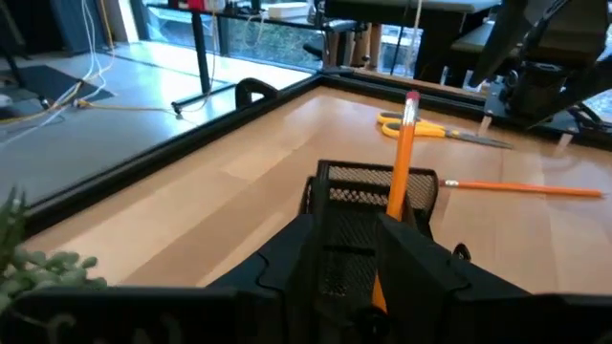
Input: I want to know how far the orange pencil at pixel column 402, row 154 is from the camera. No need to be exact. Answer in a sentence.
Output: From the lens, the orange pencil at pixel column 402, row 154 is about 163 millimeters away.
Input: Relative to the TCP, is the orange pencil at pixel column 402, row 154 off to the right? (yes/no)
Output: yes
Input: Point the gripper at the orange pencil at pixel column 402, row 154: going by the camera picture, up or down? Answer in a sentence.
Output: For pointing at the orange pencil at pixel column 402, row 154, the required shift in the wrist image is up.
